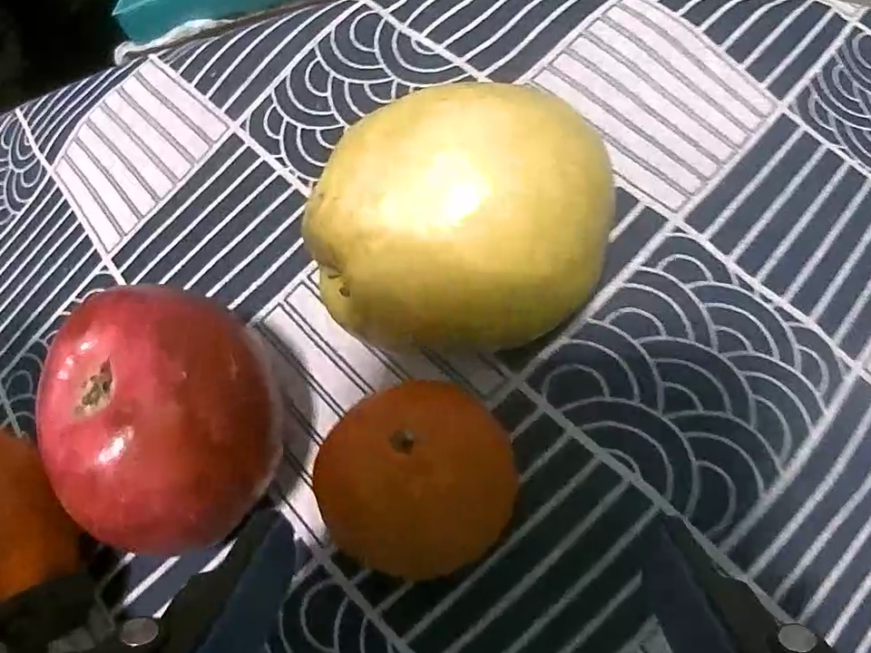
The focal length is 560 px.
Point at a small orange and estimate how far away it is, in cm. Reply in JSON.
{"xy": [415, 478], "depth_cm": 11.1}
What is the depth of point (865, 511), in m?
0.123
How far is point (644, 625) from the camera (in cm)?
12.7
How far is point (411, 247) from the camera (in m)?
0.113
